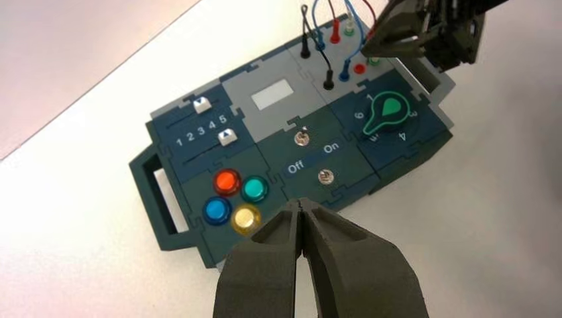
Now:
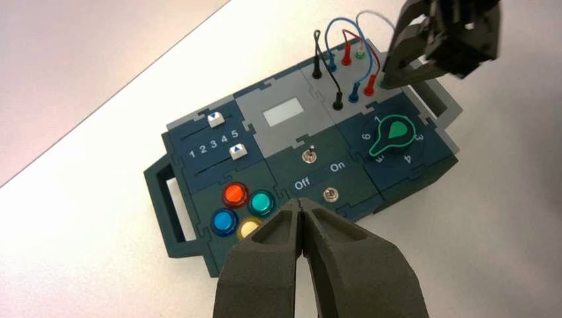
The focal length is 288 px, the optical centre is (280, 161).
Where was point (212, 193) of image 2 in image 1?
[202, 182]
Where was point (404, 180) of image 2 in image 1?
[400, 158]
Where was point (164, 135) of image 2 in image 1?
[148, 124]
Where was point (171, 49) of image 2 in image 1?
[151, 34]
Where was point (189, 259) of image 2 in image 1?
[182, 251]
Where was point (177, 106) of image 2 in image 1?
[161, 94]
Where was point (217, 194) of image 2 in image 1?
[208, 182]
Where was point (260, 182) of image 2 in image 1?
[252, 168]
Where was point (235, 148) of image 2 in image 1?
[224, 133]
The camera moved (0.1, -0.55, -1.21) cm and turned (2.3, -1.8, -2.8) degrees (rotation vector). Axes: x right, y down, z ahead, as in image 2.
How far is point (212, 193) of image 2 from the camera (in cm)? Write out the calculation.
Same point in image 1: (202, 182)
Lens distortion: small
With the camera's turn undone = (202, 182) rotated by (-2.3, 1.8, 2.8) degrees = (210, 190)
Shift in y = 190 - 193 = -3 px, too small to triangulate
Depth by eye: about 34.4 cm
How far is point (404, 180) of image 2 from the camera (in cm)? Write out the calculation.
Same point in image 1: (400, 158)
Lens distortion: small
With the camera's turn undone = (400, 158) rotated by (-2.3, 1.8, 2.8) degrees = (411, 176)
Shift in x = 411 - 404 = 7 px, too small to triangulate
Depth by eye: about 32.8 cm
